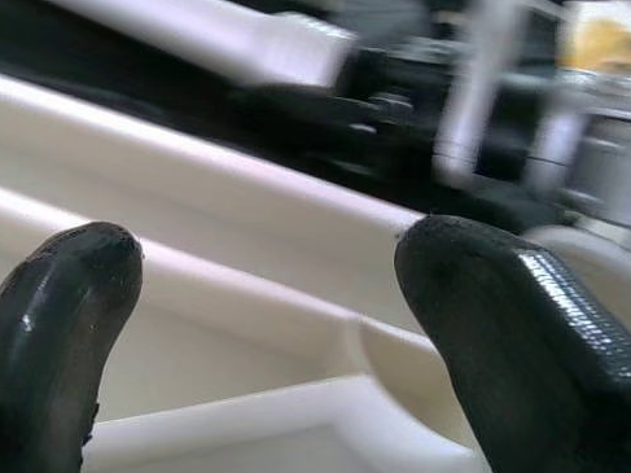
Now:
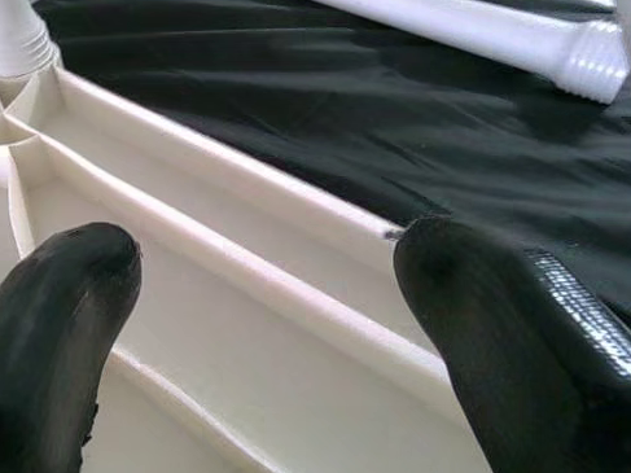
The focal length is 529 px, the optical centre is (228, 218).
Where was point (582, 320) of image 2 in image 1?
on the gripper
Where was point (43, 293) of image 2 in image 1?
on the gripper
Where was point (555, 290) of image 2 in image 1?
on the gripper
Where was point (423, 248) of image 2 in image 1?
on the gripper
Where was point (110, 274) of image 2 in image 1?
on the gripper
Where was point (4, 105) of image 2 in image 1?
out of view
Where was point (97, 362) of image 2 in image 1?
on the gripper
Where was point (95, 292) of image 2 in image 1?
on the gripper
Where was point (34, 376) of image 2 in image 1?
on the gripper
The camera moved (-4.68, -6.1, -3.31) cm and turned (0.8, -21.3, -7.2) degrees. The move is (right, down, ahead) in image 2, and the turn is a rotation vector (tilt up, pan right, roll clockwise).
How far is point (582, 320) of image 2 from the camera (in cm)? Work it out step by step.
In image 1: it moves with the camera, so can't triangulate
Depth by eye ≈ 6.1 cm
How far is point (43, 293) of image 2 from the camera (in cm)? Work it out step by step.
In image 1: it moves with the camera, so can't triangulate
Depth by eye ≈ 7.0 cm
